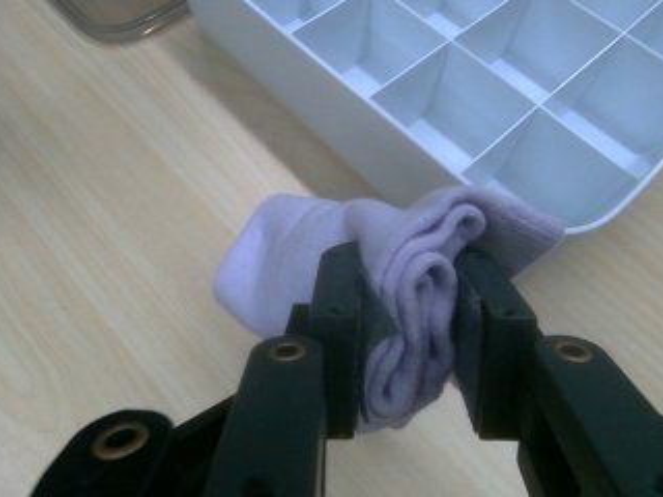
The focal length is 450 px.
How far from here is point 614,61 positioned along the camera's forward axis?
0.835 ft

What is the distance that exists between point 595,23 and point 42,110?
34.7 centimetres

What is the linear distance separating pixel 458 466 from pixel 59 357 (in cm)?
21.0

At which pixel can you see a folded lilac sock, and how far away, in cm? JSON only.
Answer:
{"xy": [409, 257], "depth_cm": 8.7}

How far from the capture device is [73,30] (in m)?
0.329

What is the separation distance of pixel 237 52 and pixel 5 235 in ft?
0.571

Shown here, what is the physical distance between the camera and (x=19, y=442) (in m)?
0.227

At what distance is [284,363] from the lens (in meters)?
0.067

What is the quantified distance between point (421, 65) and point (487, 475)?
0.212 metres

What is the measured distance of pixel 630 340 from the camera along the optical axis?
23.2cm

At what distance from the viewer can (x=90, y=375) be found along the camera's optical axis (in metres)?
0.238

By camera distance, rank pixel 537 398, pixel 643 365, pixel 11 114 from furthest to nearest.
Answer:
pixel 11 114, pixel 643 365, pixel 537 398

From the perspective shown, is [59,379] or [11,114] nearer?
[59,379]

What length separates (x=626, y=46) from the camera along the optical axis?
0.244 meters

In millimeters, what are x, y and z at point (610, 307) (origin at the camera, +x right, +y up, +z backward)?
(155, -33, -239)

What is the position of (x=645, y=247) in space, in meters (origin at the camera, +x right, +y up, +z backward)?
(0.185, 0.001, -0.252)

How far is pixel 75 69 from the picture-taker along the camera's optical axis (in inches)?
12.40

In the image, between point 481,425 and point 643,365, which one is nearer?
point 481,425
